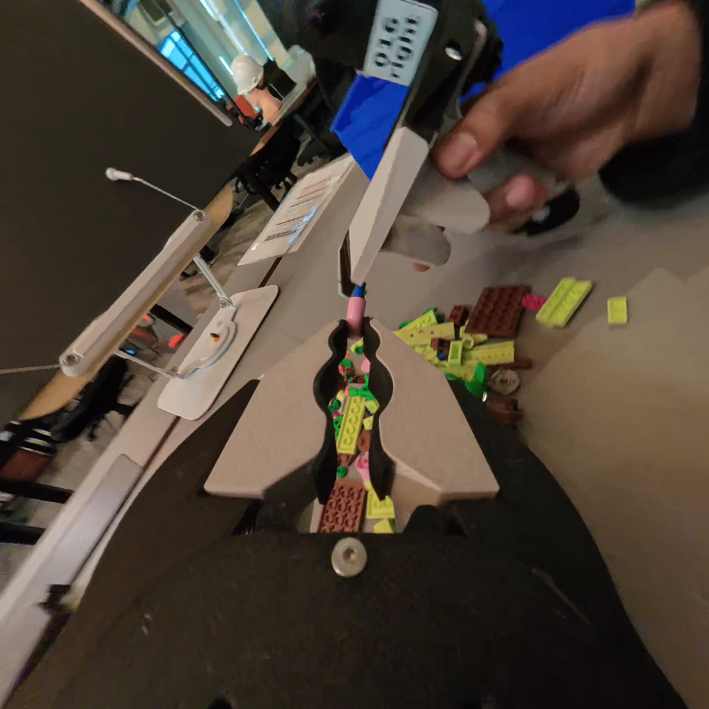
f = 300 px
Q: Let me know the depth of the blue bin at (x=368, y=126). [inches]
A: 14.5 in.
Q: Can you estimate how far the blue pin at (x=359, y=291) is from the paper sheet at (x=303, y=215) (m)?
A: 0.524 m.
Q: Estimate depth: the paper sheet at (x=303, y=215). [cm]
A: 58.6 cm.
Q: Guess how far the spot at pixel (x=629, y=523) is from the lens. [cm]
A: 12.6 cm.
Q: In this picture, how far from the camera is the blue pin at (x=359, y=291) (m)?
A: 0.134 m.
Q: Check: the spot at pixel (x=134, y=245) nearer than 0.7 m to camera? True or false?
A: True.
